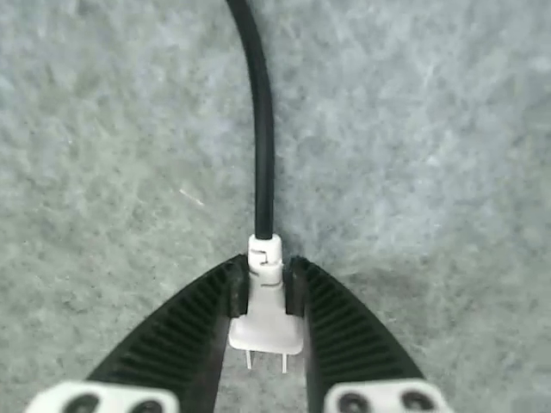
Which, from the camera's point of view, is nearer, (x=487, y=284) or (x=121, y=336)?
(x=487, y=284)

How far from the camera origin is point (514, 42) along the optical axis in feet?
0.289

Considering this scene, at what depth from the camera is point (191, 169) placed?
0.110m

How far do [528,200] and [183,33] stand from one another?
0.099m

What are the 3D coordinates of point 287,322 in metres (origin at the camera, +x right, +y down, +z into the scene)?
(0.001, 0.036, 0.120)

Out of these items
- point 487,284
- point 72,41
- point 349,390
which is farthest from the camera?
point 487,284

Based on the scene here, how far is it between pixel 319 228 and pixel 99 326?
9.2 centimetres

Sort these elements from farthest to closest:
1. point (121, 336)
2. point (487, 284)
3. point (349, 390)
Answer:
point (121, 336) → point (487, 284) → point (349, 390)

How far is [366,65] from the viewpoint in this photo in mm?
93

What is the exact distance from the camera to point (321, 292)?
10.6 cm

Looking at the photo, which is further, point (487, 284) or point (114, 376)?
point (487, 284)

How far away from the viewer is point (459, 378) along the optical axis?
138 mm

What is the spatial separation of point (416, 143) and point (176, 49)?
0.064m

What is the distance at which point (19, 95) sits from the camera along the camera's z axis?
104 mm

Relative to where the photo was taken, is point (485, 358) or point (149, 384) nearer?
point (149, 384)

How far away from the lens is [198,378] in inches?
3.20

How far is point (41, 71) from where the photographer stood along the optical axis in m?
0.101

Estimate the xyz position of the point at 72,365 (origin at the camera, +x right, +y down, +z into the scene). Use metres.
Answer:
(-0.084, 0.063, 0.154)

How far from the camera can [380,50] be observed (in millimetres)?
91

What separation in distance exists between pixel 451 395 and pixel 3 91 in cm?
17.4

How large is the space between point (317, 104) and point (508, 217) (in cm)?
6.2

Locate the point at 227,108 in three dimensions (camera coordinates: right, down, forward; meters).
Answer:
(-0.015, -0.025, 0.101)

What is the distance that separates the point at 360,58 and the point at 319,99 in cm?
1.3
